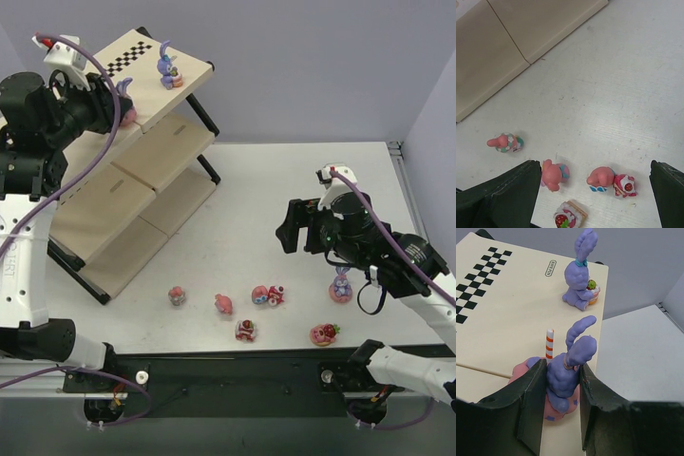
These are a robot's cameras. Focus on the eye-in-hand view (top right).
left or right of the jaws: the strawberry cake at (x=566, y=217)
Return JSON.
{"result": "left"}
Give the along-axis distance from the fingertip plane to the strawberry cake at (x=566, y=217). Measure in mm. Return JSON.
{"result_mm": 47}
